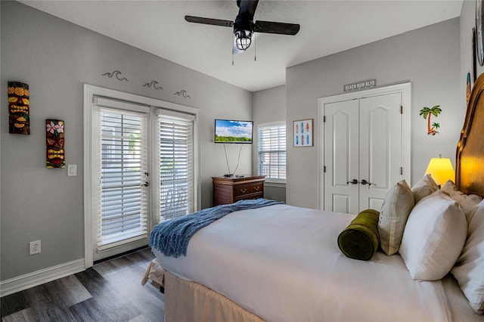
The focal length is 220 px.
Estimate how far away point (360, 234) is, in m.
1.183
